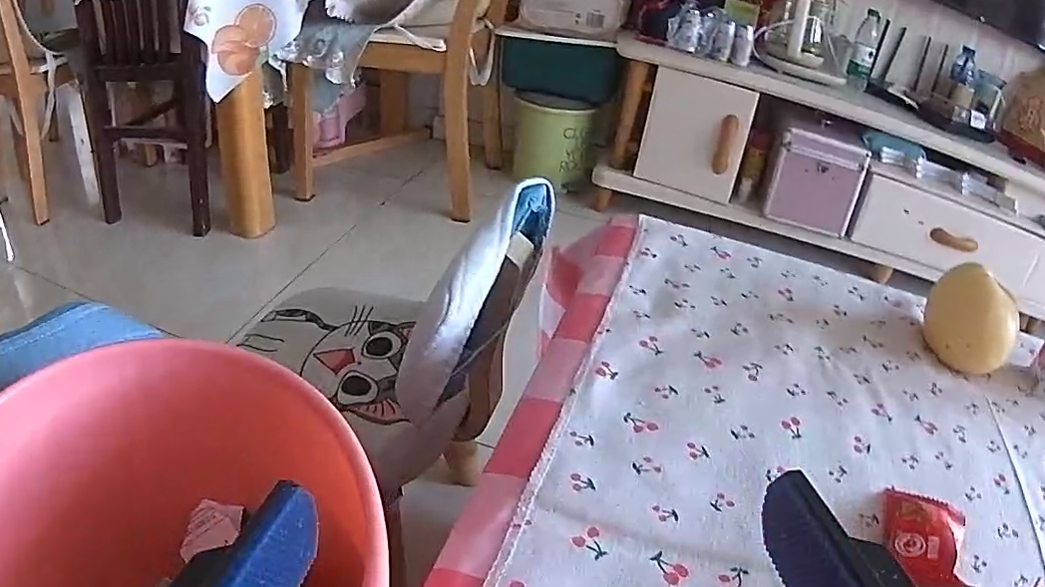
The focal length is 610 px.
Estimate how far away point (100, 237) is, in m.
1.223
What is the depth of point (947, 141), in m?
1.180
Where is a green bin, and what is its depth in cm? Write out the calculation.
Location: (555, 135)
Edges: (511, 132), (593, 150)
Span in pixels = √((593 - 511)² + (150 - 132)²) = 84 px
Actual span ≈ 22.1 cm
Distance from the camera = focal length · actual span / span in pixels = 610 · 22.1 / 84 = 160.5 cm
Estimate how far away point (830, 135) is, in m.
1.258
